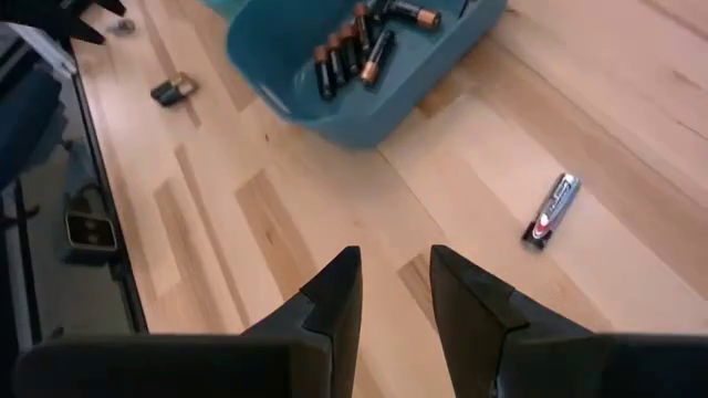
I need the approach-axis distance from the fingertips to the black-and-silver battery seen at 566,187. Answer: Close to 112 mm.
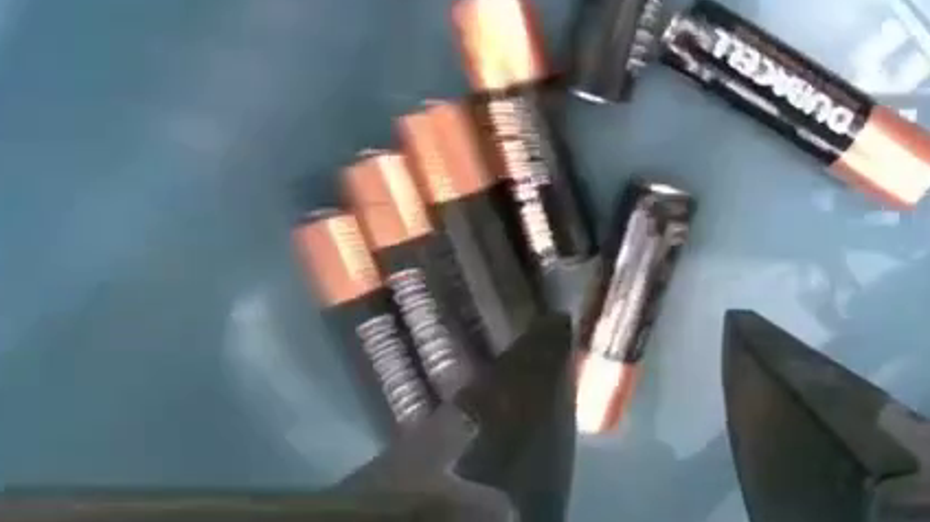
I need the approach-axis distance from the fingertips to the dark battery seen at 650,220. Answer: Close to 22 mm.
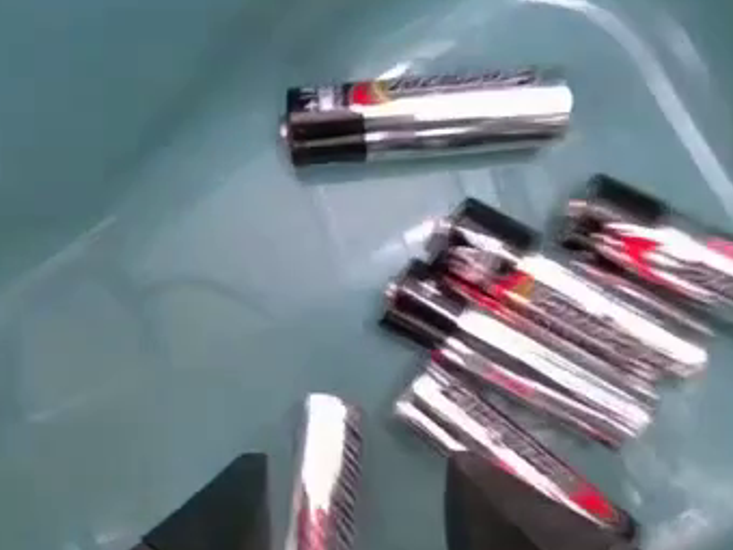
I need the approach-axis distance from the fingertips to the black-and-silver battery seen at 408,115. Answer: Close to 38 mm.
